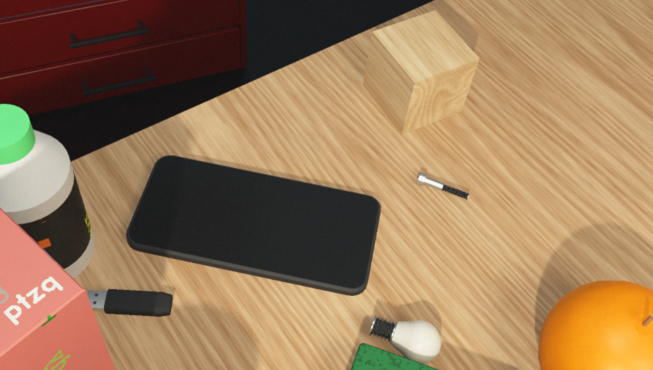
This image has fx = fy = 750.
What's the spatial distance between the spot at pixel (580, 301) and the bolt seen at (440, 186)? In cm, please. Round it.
14 cm

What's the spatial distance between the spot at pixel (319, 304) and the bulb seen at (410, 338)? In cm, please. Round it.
6 cm

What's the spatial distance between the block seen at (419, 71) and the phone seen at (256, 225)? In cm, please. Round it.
16 cm

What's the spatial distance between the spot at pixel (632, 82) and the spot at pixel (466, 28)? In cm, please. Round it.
14 cm

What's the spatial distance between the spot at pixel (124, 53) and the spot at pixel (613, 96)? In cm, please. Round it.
116 cm

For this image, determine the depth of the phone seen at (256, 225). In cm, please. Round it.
49 cm

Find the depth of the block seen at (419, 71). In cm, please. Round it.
52 cm

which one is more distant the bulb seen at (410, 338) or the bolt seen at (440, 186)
the bolt

